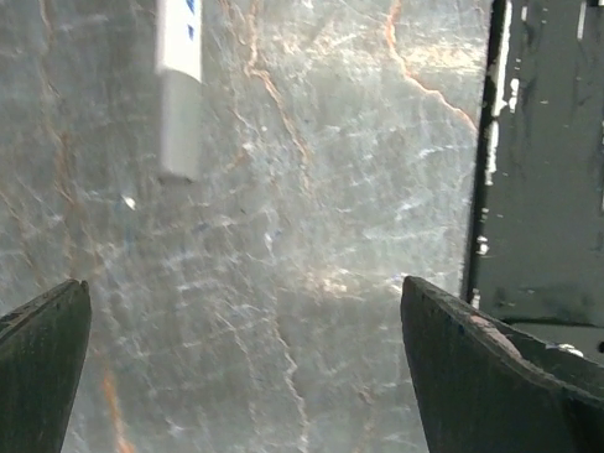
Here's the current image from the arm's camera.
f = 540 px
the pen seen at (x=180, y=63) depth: 14cm
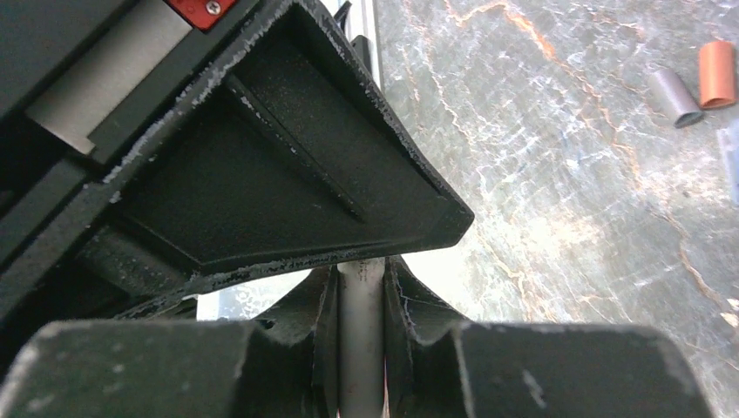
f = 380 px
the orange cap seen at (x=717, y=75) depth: 18cm
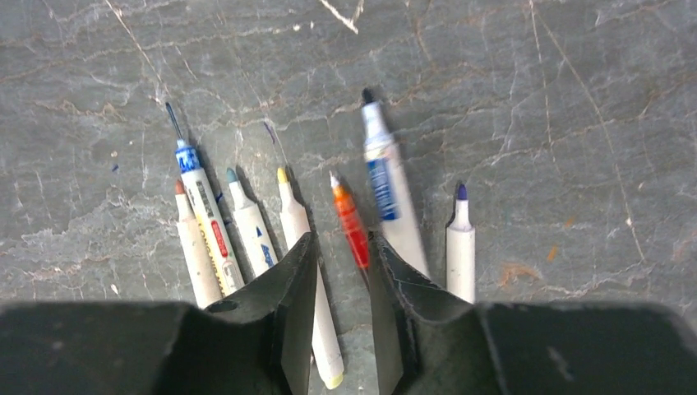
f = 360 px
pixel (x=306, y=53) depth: 16cm
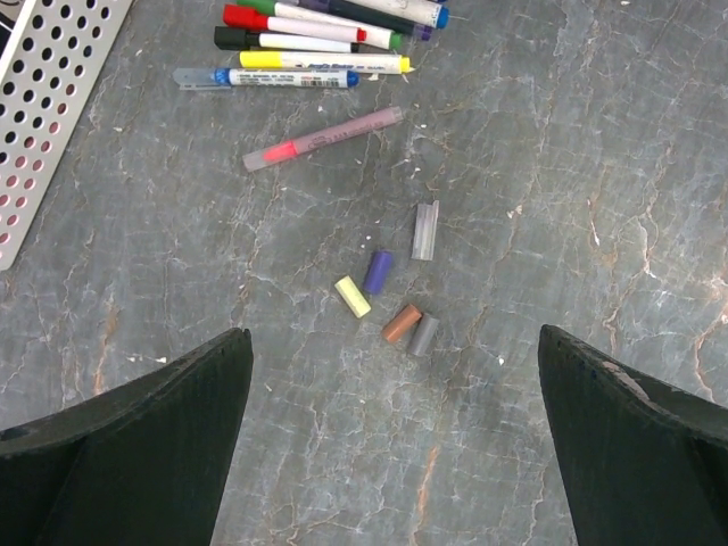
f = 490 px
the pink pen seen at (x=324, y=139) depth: 35cm
